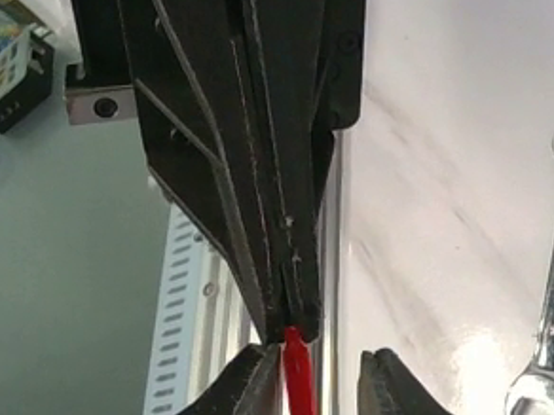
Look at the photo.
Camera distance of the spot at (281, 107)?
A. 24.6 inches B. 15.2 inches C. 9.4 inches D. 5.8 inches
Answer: D.
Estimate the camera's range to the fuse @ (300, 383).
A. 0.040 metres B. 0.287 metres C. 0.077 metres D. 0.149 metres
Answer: D.
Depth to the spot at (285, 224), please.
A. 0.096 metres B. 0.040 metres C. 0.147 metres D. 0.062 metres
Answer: C.
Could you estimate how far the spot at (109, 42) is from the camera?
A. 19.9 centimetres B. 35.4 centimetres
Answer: A.
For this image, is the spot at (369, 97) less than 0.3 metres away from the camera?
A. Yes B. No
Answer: B.
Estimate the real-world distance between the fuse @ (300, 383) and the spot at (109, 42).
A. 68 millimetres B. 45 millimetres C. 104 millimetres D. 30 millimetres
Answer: C.
